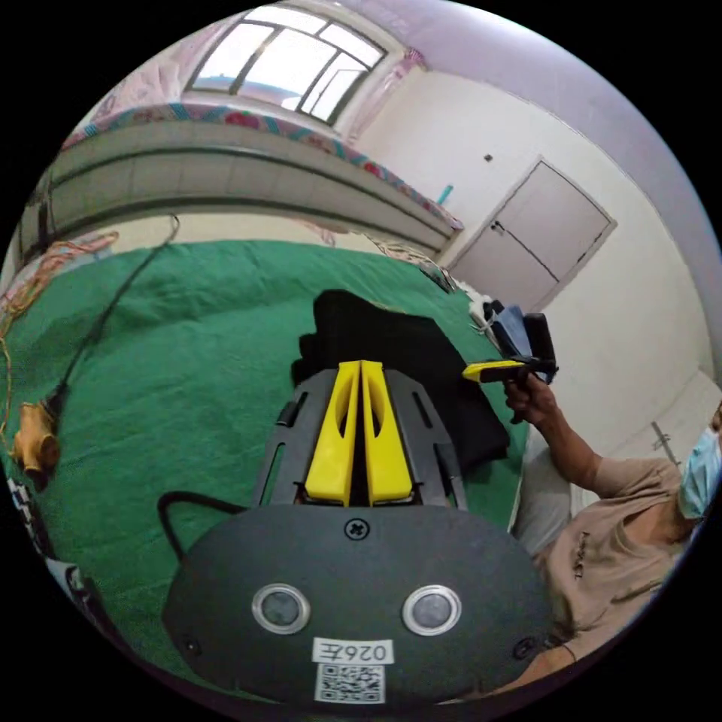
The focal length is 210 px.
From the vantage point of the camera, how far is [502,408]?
0.473 m

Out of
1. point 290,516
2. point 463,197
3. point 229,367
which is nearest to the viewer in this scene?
point 290,516

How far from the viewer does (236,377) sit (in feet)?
0.688

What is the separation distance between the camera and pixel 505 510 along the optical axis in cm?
28.0

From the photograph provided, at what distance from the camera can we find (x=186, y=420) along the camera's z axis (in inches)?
6.17

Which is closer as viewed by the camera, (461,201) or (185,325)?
(185,325)

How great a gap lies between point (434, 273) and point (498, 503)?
0.876m

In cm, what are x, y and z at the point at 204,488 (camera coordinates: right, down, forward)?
(-13.7, 10.4, 13.3)

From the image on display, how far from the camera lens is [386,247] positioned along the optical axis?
81.1 centimetres

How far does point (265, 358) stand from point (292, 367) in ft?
0.118

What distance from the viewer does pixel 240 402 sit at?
196 millimetres

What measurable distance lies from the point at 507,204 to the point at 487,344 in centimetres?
218.8

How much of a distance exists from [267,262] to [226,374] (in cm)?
24.2

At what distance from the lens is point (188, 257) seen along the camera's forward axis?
0.809ft

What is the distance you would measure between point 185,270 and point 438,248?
8.424 feet

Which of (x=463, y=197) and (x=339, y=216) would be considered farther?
(x=463, y=197)

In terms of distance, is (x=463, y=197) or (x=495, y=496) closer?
(x=495, y=496)

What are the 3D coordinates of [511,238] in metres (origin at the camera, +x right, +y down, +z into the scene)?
(1.605, -1.411, 1.728)

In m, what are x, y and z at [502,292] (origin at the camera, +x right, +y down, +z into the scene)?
(1.590, -0.852, 2.044)

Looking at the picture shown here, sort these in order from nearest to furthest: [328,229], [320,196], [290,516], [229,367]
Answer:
[290,516], [229,367], [328,229], [320,196]

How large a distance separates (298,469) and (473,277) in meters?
2.719

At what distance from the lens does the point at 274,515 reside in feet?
0.155

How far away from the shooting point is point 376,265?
573mm
